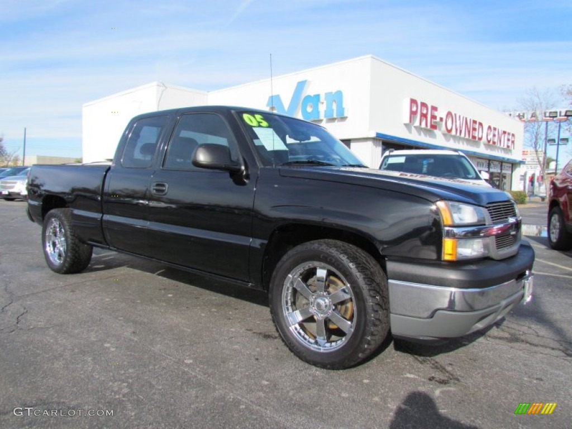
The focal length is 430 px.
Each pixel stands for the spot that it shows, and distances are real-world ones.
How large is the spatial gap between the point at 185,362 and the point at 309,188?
1455 millimetres

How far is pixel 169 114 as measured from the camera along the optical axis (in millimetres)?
4160

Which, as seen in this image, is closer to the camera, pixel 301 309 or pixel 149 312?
pixel 301 309

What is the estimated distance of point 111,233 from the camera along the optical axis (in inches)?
173

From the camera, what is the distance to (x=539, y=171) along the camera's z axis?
50.1 m

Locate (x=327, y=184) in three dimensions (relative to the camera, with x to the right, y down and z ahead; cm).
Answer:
(28, -20, 283)

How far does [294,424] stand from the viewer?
2.24 m

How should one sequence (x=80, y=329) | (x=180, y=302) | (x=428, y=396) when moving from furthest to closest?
1. (x=180, y=302)
2. (x=80, y=329)
3. (x=428, y=396)

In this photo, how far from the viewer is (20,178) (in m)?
19.3

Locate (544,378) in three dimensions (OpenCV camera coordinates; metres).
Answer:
(1.68, 1.07, 2.79)

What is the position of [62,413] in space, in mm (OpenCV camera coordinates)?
(-1206, 1076, 2311)

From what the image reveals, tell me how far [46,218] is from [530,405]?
17.7 feet

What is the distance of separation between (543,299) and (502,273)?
252 cm

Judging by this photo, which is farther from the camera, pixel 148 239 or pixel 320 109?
pixel 320 109

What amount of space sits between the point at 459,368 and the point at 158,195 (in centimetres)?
278

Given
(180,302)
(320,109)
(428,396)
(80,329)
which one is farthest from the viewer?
(320,109)

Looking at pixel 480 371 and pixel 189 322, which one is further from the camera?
pixel 189 322

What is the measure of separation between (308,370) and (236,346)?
2.09 ft

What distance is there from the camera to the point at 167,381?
2.65 metres

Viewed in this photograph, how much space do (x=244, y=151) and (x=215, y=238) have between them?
73 centimetres

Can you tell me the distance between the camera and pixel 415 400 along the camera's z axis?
98.2 inches

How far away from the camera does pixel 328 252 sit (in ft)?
8.97

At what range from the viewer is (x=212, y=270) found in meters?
3.51
